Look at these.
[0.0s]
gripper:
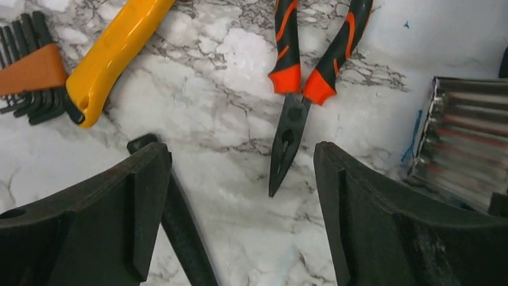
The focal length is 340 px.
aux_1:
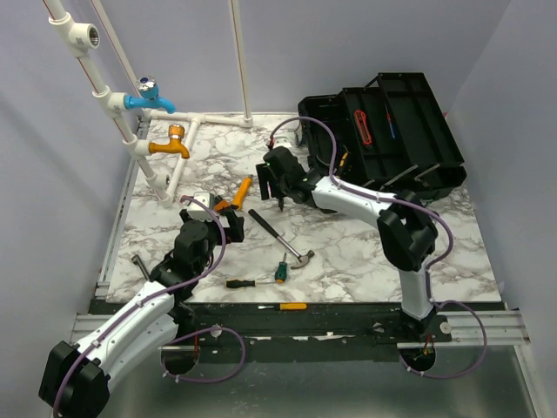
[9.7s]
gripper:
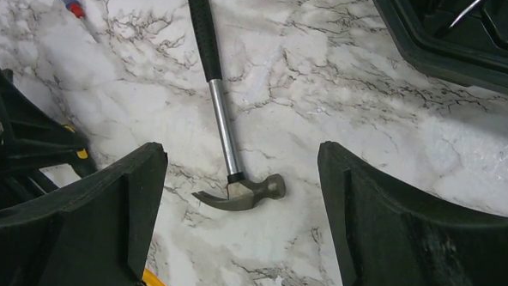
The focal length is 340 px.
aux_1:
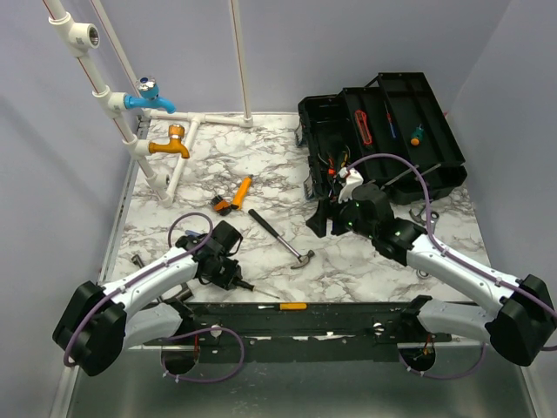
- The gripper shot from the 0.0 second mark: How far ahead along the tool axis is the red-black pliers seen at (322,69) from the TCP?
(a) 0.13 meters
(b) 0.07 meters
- (b)
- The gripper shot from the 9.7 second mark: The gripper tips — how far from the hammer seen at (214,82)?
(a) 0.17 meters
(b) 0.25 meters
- (a)
